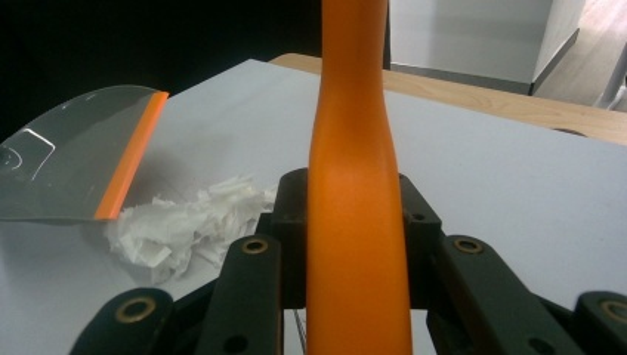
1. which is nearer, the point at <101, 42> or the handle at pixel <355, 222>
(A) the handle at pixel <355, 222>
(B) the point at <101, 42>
A
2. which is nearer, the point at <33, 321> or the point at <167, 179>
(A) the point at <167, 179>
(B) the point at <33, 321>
B
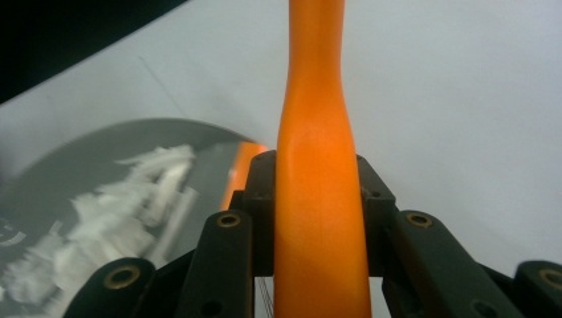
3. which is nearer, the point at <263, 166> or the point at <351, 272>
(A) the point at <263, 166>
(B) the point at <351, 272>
B
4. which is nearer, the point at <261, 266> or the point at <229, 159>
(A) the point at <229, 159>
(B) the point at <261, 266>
B
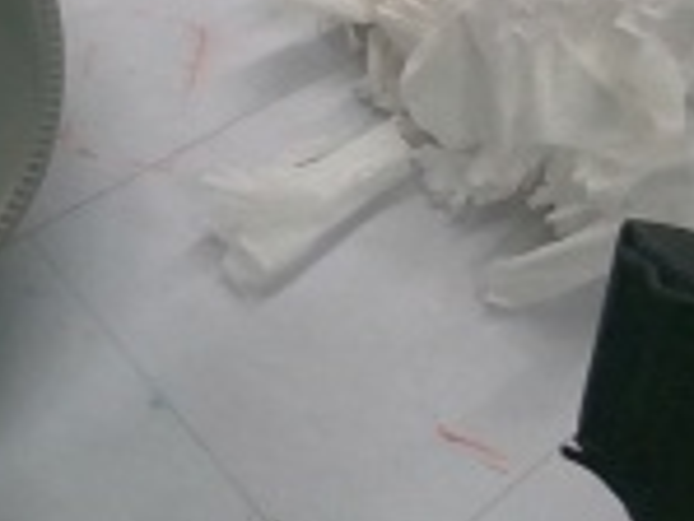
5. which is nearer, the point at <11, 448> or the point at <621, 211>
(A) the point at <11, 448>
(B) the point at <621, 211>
A
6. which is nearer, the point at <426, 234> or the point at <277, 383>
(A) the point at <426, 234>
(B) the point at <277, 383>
B
